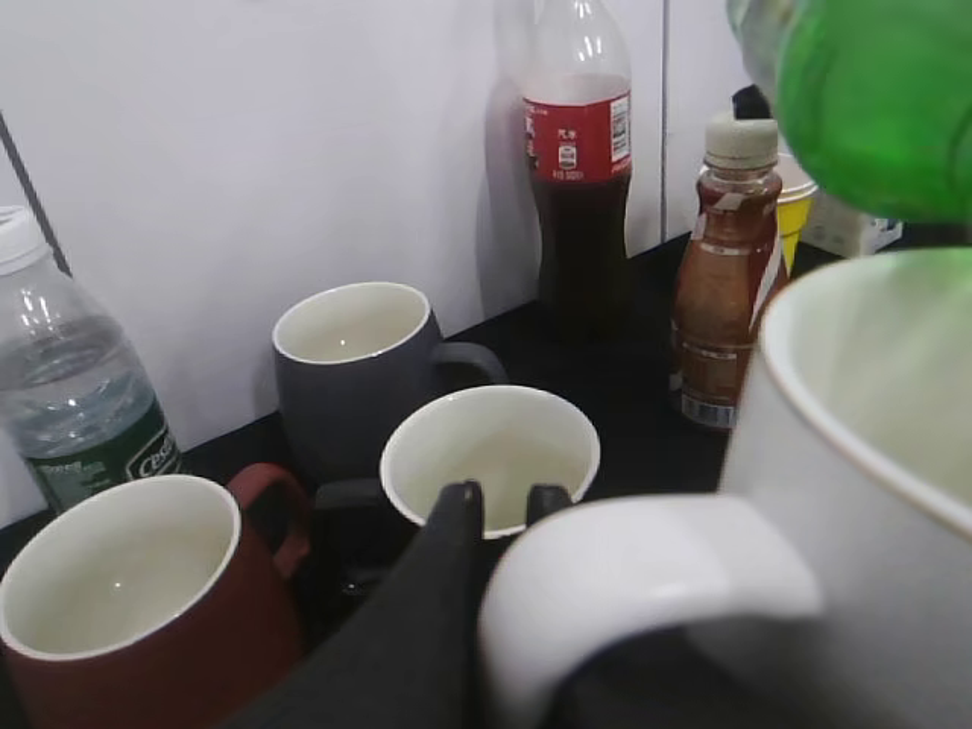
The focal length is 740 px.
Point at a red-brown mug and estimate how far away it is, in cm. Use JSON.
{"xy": [120, 608], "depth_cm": 27.3}
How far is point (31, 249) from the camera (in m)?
0.280
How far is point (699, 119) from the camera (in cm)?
53.9
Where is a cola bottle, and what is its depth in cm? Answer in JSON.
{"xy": [585, 152], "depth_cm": 40.0}
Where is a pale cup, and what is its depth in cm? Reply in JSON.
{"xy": [489, 456], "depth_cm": 29.8}
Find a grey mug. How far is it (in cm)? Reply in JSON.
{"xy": [356, 366], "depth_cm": 32.8}
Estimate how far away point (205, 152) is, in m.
0.368
